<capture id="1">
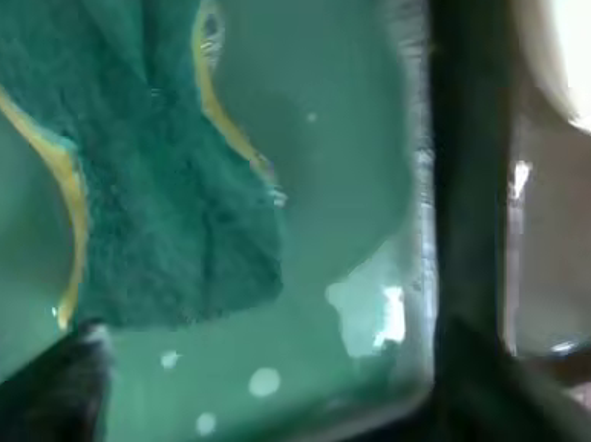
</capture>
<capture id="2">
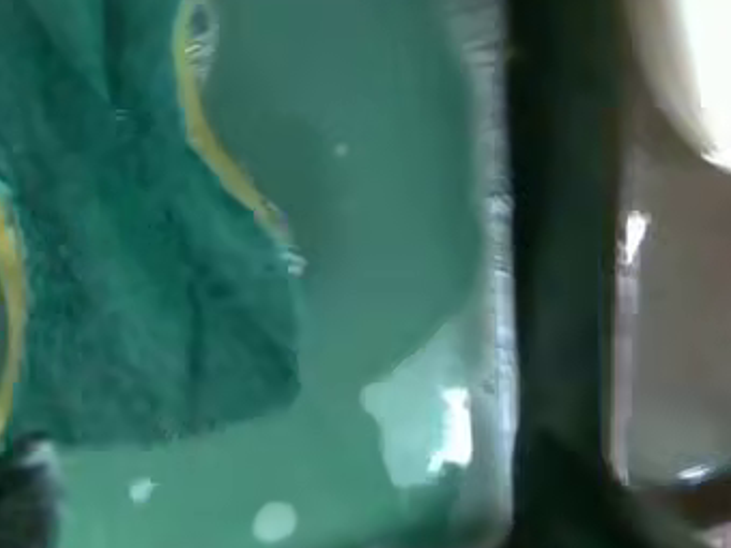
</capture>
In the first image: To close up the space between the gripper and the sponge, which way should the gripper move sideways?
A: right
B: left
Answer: B
